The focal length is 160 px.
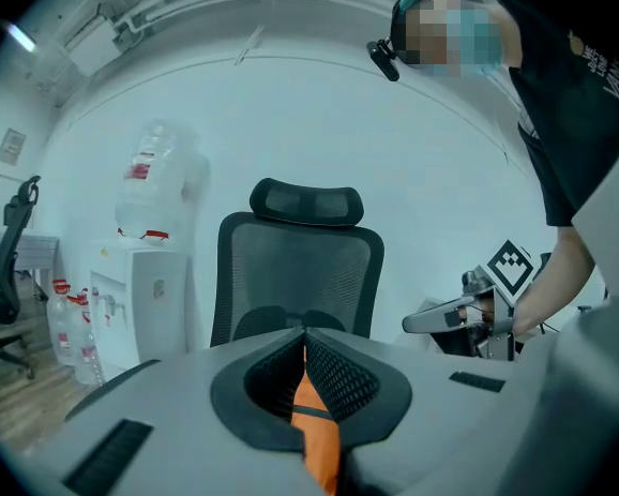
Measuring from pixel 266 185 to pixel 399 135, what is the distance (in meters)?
0.811

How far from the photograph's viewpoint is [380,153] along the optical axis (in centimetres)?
71.6

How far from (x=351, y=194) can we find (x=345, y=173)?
0.228 metres

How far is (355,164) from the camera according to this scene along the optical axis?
0.698m

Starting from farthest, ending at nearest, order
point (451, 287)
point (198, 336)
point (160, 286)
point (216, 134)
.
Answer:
point (451, 287), point (216, 134), point (198, 336), point (160, 286)

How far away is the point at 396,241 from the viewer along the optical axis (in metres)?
0.695

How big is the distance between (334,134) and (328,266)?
25.57 inches

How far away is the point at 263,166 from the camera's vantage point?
653 millimetres

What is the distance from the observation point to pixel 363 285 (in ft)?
1.606

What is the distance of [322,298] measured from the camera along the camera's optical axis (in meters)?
0.458

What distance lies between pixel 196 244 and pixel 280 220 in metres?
0.396

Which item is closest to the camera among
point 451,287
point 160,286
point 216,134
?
point 160,286

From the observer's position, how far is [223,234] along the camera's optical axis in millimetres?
475

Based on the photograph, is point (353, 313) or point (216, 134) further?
point (216, 134)

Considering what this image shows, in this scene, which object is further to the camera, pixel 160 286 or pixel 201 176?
pixel 201 176

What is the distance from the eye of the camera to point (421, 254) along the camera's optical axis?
0.706 meters

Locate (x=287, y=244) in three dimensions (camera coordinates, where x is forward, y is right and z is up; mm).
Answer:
(506, -69, 10)

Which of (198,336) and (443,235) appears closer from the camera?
(198,336)

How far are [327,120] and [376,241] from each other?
0.663m

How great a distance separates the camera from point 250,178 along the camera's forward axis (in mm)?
644

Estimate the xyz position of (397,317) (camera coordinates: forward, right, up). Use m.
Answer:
(0.673, 0.417, -0.326)

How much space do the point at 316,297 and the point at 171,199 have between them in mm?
644

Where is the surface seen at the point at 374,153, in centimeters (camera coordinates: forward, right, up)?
(71.2, 32.2, 46.9)
